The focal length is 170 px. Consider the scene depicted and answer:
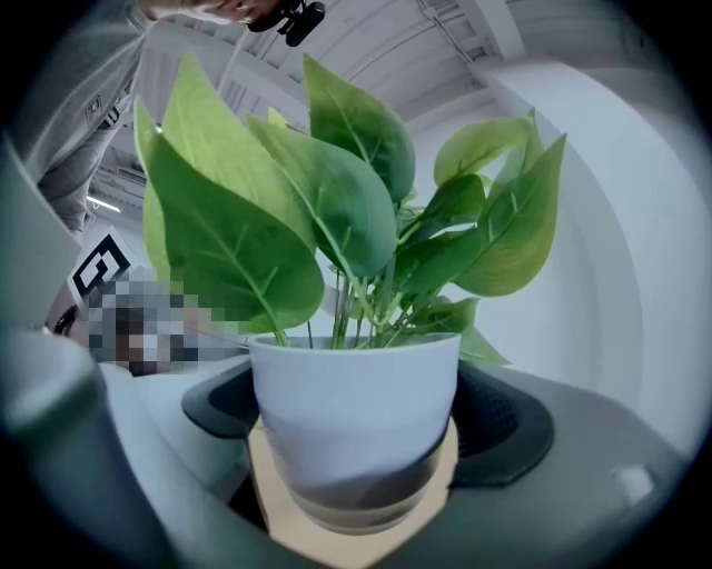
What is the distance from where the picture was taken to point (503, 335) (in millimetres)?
479

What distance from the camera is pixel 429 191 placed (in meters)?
0.87

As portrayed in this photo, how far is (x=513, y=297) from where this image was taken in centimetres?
48.4

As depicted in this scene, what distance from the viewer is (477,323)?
21.91 inches

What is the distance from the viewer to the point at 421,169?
0.95 metres

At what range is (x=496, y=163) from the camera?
607 millimetres

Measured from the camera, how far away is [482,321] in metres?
0.55
